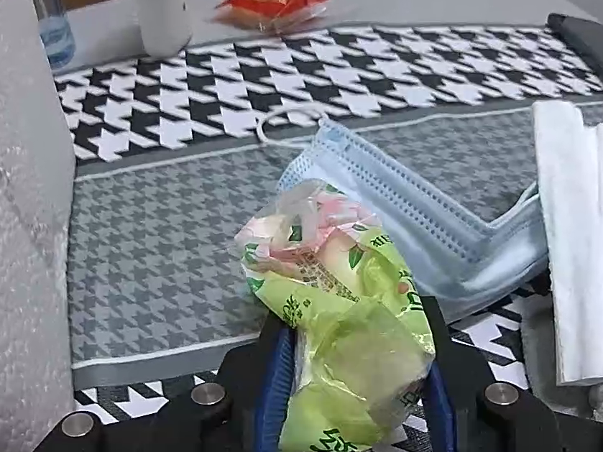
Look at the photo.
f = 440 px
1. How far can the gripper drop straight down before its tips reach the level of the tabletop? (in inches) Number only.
1.0
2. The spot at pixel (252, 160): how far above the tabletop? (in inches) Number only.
0.0
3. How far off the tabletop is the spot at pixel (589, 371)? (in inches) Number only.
1.0
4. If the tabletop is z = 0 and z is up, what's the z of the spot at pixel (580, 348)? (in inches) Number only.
1.0
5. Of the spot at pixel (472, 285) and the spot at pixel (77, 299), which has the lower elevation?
spot at pixel (77, 299)
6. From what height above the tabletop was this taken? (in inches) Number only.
5.6
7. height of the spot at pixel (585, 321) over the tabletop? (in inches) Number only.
1.1
